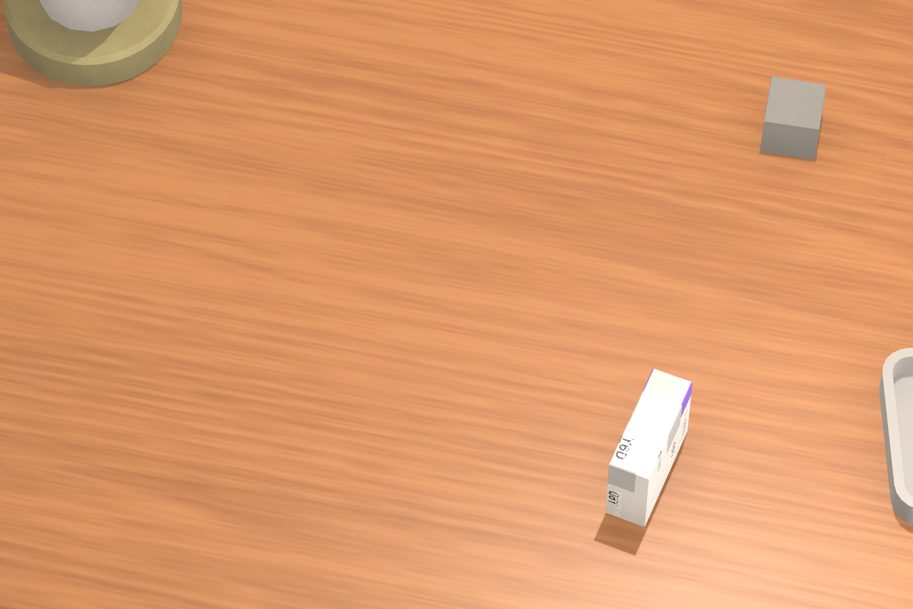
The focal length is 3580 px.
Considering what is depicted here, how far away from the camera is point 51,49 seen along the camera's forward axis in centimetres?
263.5

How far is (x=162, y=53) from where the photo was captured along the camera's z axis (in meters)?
2.666

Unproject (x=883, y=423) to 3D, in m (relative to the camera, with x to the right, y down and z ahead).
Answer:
(0.299, 0.083, 2.503)

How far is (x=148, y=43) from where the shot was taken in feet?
8.666

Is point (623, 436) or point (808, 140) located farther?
point (808, 140)

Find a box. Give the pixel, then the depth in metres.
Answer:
(648, 447), 2.418 metres

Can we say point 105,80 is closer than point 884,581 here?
No

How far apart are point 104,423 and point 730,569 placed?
44.9cm

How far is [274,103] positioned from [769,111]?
1.200ft

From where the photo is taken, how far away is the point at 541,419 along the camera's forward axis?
8.236 feet

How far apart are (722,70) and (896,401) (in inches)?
12.06

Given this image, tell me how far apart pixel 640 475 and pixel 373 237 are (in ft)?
1.006

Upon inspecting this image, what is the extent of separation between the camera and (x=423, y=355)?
2538 mm

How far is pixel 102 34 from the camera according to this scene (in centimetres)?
264.2

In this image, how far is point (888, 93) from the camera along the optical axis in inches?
104.51

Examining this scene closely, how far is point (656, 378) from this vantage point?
2447 millimetres

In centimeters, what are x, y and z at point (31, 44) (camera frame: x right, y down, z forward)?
(-31.4, -19.2, 264.0)
